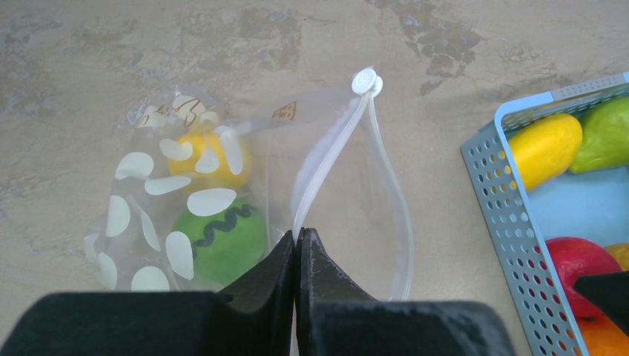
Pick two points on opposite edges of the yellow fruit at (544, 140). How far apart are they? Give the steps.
True size ≈ 5.8 cm
Opposite edges: (534, 122), (561, 172)
Size in pixels = sqrt((561 - 534)^2 + (172 - 122)^2) = 57 px
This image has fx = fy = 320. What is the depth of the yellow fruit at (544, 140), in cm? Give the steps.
Distance from the camera = focal length * true size / size in pixels = 320 * 5.8 / 57 = 32.6 cm
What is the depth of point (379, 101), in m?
0.370
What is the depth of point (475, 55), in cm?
39.2
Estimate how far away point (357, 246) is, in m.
0.338
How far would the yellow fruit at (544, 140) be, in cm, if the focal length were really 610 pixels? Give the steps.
Distance from the camera = focal length * true size / size in pixels = 610 * 5.8 / 57 = 62.1 cm
